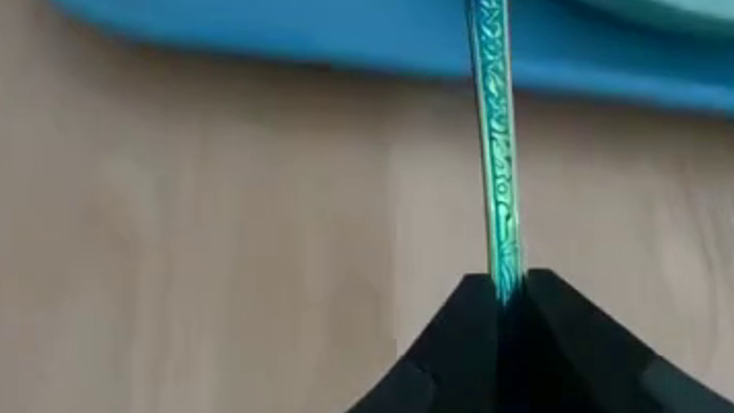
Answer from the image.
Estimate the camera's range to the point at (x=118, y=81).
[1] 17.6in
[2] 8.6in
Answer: [2]
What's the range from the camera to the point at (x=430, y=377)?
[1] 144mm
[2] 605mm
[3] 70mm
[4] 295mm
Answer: [3]
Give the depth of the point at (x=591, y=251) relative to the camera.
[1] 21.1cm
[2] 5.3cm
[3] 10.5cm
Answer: [1]
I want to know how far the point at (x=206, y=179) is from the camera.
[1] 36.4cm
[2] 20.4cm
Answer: [2]
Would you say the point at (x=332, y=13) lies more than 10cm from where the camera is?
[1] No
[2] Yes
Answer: [2]
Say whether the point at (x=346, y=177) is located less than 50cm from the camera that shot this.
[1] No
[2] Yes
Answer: [2]
